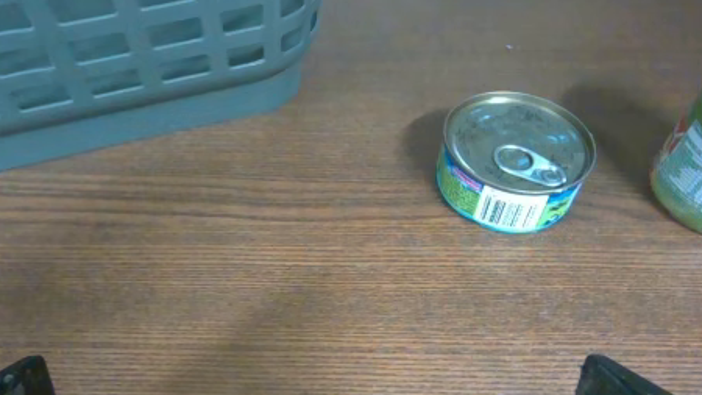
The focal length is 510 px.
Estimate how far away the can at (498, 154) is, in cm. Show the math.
Real size ≈ 7.1 cm
Edge pixels: (445, 128), (576, 193)
Apparent size = √((576 - 445)² + (193 - 128)²) = 146 px
Distance from the camera = focal length · real size / apparent size = 510 · 7.1 / 146 = 24.8 cm
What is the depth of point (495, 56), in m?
0.364
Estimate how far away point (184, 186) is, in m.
0.287
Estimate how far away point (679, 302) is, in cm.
23.7
